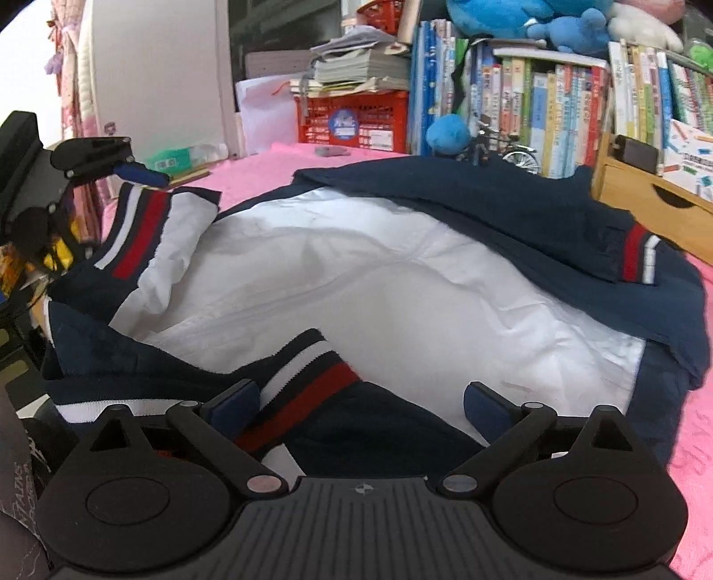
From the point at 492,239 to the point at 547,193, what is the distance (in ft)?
0.563

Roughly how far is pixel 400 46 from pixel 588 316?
0.595 meters

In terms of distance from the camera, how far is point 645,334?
0.165 metres

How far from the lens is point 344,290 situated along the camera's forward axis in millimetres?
228

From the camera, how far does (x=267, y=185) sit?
1.585ft

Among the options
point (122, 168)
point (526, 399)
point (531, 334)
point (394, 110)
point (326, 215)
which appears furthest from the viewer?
point (394, 110)

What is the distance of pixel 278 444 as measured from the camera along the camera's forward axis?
0.139m

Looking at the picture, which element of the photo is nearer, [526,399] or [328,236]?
[526,399]

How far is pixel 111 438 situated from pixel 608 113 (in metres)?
0.616

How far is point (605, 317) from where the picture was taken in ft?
0.612

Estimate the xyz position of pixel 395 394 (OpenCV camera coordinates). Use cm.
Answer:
(1.6, 4.2, 16.1)

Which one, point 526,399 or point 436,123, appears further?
point 436,123

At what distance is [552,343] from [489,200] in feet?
0.667

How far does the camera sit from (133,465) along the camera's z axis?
5.2 cm

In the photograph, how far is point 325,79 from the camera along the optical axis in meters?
0.608

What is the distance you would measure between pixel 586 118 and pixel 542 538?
0.570 meters

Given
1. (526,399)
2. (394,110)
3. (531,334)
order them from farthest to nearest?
(394,110) > (531,334) > (526,399)

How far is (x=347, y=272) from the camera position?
246mm

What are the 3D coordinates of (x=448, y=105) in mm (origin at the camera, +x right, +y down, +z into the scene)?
(154, -367, 513)

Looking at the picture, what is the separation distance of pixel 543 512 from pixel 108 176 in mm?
345

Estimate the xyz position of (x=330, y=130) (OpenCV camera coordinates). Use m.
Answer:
(-0.078, -0.430, 0.725)

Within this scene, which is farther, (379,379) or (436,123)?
(436,123)

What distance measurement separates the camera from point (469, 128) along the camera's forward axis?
516mm
